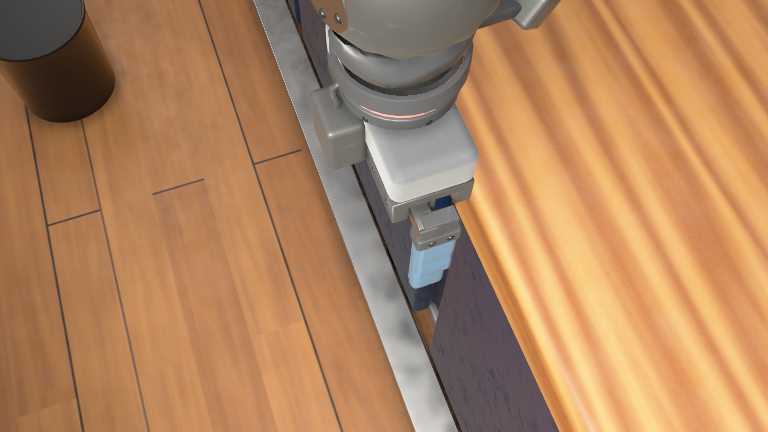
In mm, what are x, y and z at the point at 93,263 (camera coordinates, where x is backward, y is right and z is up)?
(-1731, -692, -113)

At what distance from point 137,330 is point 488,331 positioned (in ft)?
3.12

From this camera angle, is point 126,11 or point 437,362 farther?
point 126,11

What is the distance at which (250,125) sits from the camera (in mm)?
1915

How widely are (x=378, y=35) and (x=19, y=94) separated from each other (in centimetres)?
181.3

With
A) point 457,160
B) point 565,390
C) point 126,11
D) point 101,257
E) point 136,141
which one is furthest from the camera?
point 126,11

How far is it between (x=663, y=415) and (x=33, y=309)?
147.2 cm

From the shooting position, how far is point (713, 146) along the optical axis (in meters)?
0.79

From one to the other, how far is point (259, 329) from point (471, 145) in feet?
4.51

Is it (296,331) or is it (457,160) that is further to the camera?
(296,331)

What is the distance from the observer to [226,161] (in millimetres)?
1864

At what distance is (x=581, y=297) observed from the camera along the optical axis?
708 mm

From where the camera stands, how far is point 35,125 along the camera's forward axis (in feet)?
6.25

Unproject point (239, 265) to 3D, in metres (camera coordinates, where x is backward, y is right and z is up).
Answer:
(-1.734, -0.345, -0.118)

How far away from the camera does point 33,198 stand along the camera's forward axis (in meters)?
1.81

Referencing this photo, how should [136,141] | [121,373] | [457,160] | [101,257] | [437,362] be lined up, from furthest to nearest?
[136,141] → [101,257] → [121,373] → [437,362] → [457,160]

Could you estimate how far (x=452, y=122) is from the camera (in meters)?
0.37

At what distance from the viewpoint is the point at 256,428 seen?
156.3 cm

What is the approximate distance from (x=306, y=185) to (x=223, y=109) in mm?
327

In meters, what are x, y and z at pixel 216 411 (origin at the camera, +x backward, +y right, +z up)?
(-1.578, -0.364, -0.425)

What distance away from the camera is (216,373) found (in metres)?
1.62

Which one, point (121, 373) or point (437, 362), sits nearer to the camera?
point (437, 362)

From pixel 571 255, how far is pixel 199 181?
4.242 feet
